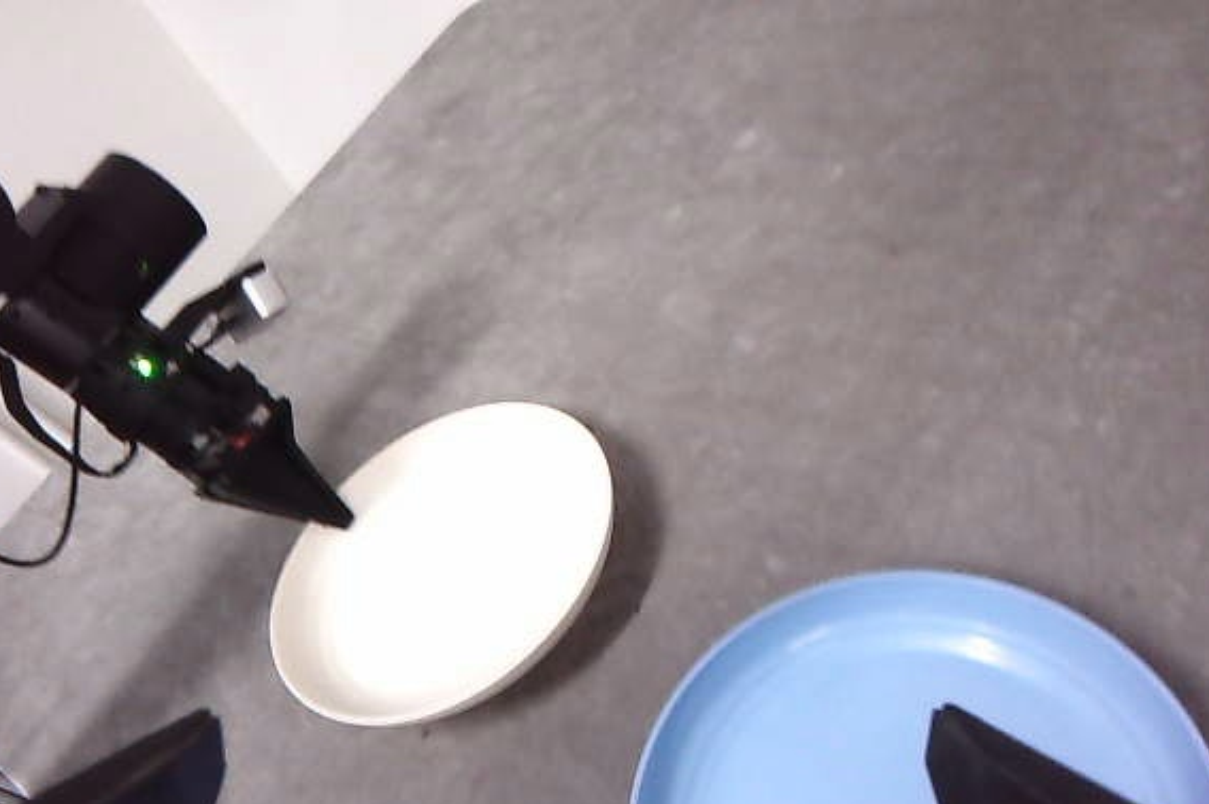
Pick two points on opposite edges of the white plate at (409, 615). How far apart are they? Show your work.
Actual size ~ 19.0 cm
Edges: (307, 704), (582, 428)
Apparent size = sqrt((582 - 307)**2 + (704 - 428)**2) = 390 px
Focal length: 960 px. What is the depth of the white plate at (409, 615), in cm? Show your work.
Distance from the camera = focal length * actual size / apparent size = 960 * 19.0 / 390 = 46.8 cm
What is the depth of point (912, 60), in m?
0.60
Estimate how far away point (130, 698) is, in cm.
57.3
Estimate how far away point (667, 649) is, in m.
0.43
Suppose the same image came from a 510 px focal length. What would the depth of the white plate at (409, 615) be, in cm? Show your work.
Distance from the camera = focal length * actual size / apparent size = 510 * 19.0 / 390 = 24.8 cm
